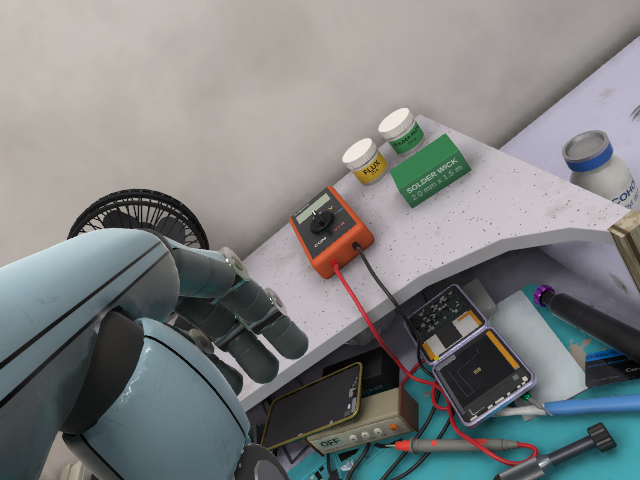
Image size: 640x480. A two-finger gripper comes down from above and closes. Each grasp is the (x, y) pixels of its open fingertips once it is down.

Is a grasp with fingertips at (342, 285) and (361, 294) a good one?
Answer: No

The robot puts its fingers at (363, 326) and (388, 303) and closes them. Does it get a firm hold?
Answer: No

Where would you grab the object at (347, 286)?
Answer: [[343, 300], [363, 284]]

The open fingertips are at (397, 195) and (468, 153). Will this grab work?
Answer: Yes

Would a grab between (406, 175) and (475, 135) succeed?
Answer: No

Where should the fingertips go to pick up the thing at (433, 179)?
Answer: [[397, 193], [470, 157]]

